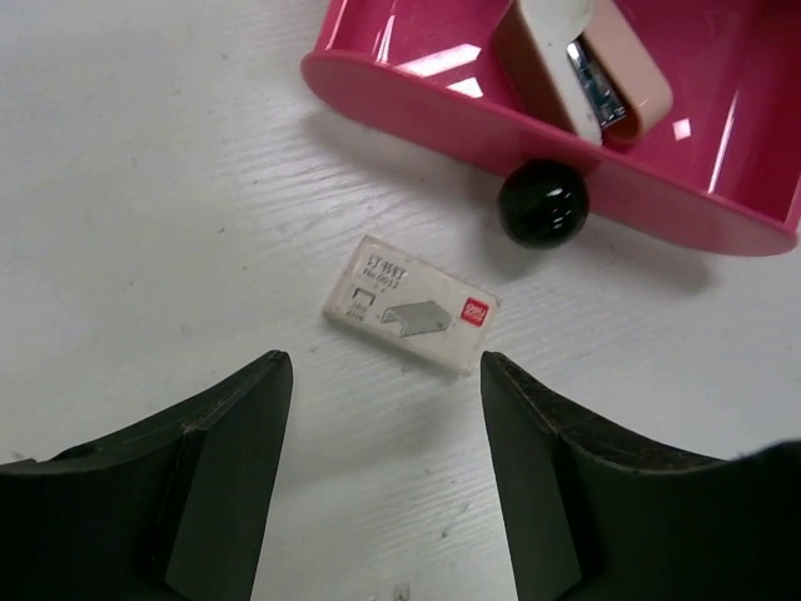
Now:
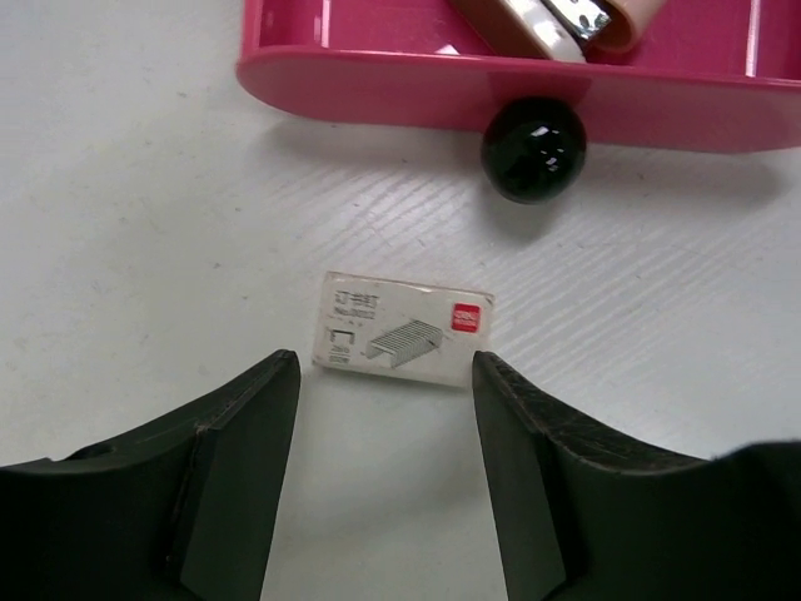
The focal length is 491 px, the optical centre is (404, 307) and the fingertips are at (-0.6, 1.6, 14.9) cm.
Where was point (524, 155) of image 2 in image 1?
[537, 207]
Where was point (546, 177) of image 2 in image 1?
[548, 230]
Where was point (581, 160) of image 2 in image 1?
[581, 225]
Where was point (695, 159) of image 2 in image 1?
[653, 244]
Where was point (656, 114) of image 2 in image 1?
[637, 201]
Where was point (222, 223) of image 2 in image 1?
[236, 190]
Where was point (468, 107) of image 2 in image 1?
[495, 152]
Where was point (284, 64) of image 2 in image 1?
[346, 67]
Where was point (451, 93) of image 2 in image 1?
[482, 136]
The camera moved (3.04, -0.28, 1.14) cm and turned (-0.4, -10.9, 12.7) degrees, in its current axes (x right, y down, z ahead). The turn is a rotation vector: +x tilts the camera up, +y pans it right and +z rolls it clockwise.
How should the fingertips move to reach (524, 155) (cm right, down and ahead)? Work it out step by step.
Same point in image 1: (537, 207)
Lens distortion: small
With the camera's turn undone = (537, 207) rotated by (0.4, 10.9, -12.7) degrees = (615, 157)
Disparity in x = 615 - 524 = 91 px
Pixels from centre = 615 - 404 = 211 px
Depth = (focal length * move right - pixels from centre * move ahead) / disparity = (491 * 3.04 - 211 * 1.14) / 91 = (1492.64 - 240.54) / 91 = 1252.1 / 91 = 13.8 cm
Right of the camera = (x - centre x) * depth / focal length = (524 - 404) * 13.8 / 491 = 3.4 cm
Down from the camera = (y - centre y) * depth / focal length = (155 - 307) * 13.8 / 491 = -4.3 cm
Offset = (right, down, depth) - fingertips = (3.4, -4.3, 13.8) - (-0.6, 1.6, 14.9) = (4.0, -5.9, -1.1) cm
Would the fingertips close on that exact spot? no
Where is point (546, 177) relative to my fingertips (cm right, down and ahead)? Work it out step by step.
Same point in image 1: (548, 230)
Lens distortion: small
With the camera's turn undone = (548, 230) rotated by (0.4, 10.9, -12.7) degrees = (633, 178)
Disparity in x = 633 - 546 = 87 px
Pixels from centre = 633 - 404 = 229 px
Depth = (focal length * move right - pixels from centre * move ahead) / disparity = (491 * 3.04 - 229 * 1.14) / 87 = (1492.64 - 261.06) / 87 = 1231.58 / 87 = 14.2 cm
Right of the camera = (x - centre x) * depth / focal length = (546 - 404) * 14.2 / 491 = 4.1 cm
Down from the camera = (y - centre y) * depth / focal length = (177 - 307) * 14.2 / 491 = -3.8 cm
Offset = (right, down, depth) - fingertips = (4.1, -3.8, 14.2) - (-0.6, 1.6, 14.9) = (4.7, -5.4, -0.7) cm
Would the fingertips close on that exact spot? no
